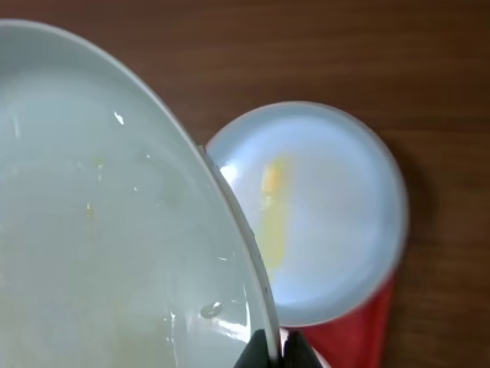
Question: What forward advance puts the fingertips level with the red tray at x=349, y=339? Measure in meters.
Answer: Around 0.184 m.

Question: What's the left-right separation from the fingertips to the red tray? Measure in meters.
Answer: 0.058 m to the right.

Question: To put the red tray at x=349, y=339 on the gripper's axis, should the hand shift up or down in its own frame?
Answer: Down.

